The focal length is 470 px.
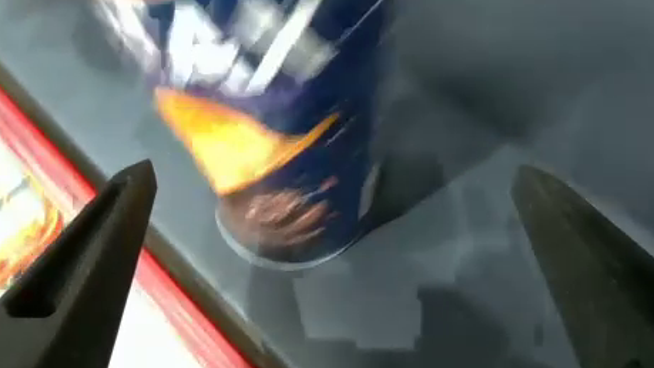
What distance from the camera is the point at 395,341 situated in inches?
7.30

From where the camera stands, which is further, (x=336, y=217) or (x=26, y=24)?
(x=26, y=24)

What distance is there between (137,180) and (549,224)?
9.5 centimetres

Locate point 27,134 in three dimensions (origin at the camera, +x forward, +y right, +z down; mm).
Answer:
(227, -151, -25)

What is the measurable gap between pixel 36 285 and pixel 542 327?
6.98 inches

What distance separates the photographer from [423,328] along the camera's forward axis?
0.187 meters

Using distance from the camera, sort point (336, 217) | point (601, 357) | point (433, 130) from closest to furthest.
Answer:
point (601, 357), point (336, 217), point (433, 130)

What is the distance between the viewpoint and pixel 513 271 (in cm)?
19.6

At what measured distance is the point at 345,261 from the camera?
0.661 feet

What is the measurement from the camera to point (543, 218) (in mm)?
108

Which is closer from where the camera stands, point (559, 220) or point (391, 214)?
point (559, 220)

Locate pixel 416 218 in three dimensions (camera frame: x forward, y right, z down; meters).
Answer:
(0.209, 0.040, 0.016)

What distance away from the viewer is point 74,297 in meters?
0.076

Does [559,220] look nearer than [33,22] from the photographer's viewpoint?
Yes

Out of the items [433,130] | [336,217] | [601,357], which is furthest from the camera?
[433,130]

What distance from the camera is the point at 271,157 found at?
0.124m

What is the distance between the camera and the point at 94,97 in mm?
241

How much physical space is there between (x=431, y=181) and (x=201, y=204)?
10.6 cm

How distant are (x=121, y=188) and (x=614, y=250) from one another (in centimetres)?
10.3

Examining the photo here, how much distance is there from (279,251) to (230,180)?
0.161 feet

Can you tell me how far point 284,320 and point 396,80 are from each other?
0.438 ft

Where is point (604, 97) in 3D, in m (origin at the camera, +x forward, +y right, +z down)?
(0.234, 0.135, -0.042)

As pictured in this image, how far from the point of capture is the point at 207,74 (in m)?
0.103
